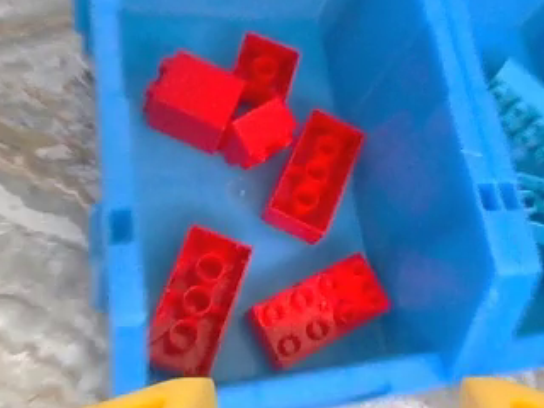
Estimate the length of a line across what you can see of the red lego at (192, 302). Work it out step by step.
Actual span ≈ 3.1 cm
Edge pixels: (163, 292), (228, 315)
Span in the image = √((228 − 163)² + (315 − 292)²) = 69 px
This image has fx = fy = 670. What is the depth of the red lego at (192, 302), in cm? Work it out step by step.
Depth = focal length × actual span / span in the image = 670 × 3.1 / 69 = 30.1 cm
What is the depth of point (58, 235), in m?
0.316
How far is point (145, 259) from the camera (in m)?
0.320
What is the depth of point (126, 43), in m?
0.359
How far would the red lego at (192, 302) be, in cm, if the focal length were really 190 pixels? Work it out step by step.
Depth = focal length × actual span / span in the image = 190 × 3.1 / 69 = 8.5 cm
